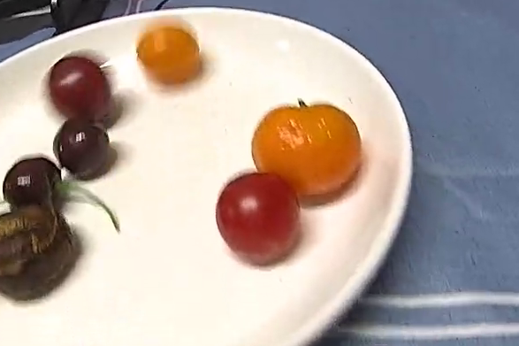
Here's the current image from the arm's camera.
Sorting the red tomato near <256, 217> and the dark plum by pixel x in ascending order, which comes first, the red tomato near <256, 217> or the dark plum? Answer in JSON.
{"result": "the dark plum"}
Which side edge of the image does the red tomato near <256, 217> manage to be nearer to than the dark plum, right or left? Answer in JSON.
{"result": "right"}
If the image is revealed gradually from the bottom up, which of the dark plum or the red tomato near <256, 217> appears last? Answer in JSON.
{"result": "the dark plum"}
